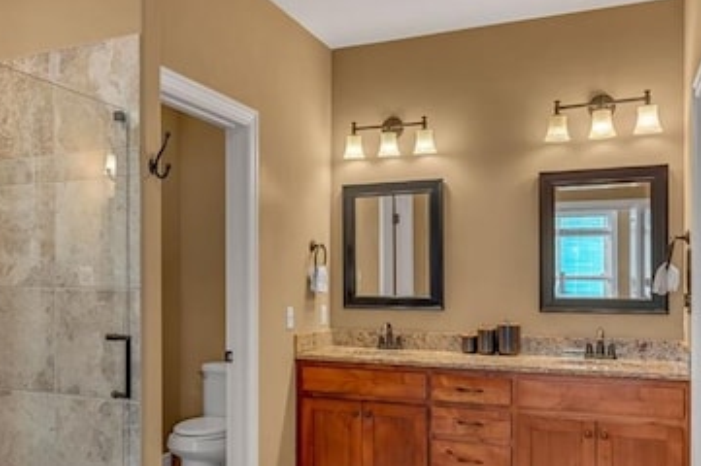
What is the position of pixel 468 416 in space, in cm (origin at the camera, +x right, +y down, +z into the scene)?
(61, 96, 381)

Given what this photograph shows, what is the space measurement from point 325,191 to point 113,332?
2240 mm

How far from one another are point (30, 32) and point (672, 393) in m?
3.26

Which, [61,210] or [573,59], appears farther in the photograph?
[573,59]

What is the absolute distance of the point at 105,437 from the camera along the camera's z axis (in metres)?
2.54

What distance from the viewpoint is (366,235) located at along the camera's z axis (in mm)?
4599

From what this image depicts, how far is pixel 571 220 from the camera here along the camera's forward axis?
4251mm

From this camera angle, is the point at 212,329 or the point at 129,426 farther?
the point at 212,329

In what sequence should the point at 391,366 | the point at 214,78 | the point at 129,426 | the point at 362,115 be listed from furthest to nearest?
the point at 362,115 > the point at 391,366 > the point at 214,78 > the point at 129,426

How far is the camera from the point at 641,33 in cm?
421

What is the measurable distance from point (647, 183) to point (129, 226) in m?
2.84

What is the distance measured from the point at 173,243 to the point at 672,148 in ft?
10.1

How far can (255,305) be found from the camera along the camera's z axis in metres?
3.55

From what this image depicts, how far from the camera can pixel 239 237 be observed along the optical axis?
355cm

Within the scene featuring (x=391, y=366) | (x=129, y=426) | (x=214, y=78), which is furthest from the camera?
(x=391, y=366)

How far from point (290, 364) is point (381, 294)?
801mm

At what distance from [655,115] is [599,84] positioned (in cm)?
35

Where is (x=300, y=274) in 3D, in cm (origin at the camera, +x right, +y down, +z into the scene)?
(-30, 25, 419)

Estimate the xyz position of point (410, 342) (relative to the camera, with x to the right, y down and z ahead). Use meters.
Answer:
(0.36, 0.68, 4.45)

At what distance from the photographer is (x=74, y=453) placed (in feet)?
8.42

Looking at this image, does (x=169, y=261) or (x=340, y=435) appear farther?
(x=169, y=261)

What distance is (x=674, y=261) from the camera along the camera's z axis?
406cm

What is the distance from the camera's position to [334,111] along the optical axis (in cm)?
474
